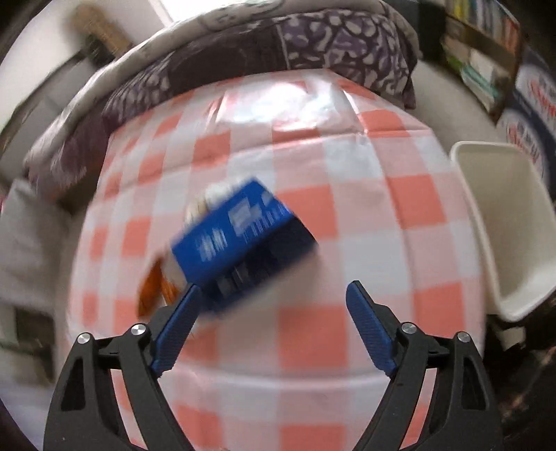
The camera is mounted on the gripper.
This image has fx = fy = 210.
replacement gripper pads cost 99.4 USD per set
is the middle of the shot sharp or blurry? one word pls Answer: blurry
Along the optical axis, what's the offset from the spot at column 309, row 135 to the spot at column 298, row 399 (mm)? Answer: -98 millimeters
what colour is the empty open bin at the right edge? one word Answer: white
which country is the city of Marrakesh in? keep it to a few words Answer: Morocco
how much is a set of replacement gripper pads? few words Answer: 99.4 USD
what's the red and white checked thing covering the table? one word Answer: tablecloth
